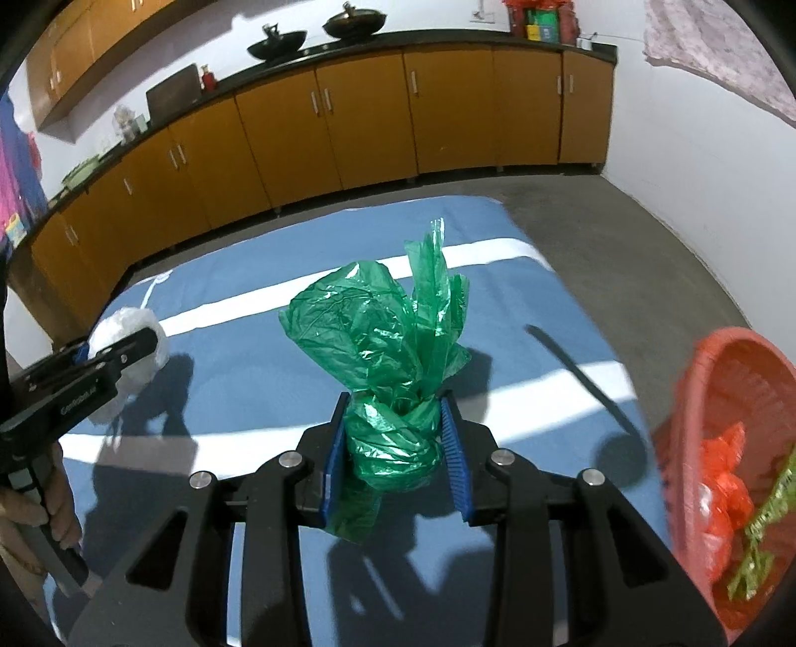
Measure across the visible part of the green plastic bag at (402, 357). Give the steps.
Physical size ≈ 6.6 cm
Endpoints: (357, 261), (437, 432)
Apparent size = sqrt((437 - 357)^2 + (432 - 261)^2) = 189 px
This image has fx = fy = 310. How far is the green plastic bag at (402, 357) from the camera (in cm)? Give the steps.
Distance = focal length * physical size / apparent size = 310 * 6.6 / 189 = 10.8 cm
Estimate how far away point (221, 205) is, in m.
1.292
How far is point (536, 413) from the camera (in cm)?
14.3
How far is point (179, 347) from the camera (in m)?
0.216
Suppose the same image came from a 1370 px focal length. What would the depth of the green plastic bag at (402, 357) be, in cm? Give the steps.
Distance = focal length * physical size / apparent size = 1370 * 6.6 / 189 = 47.8 cm
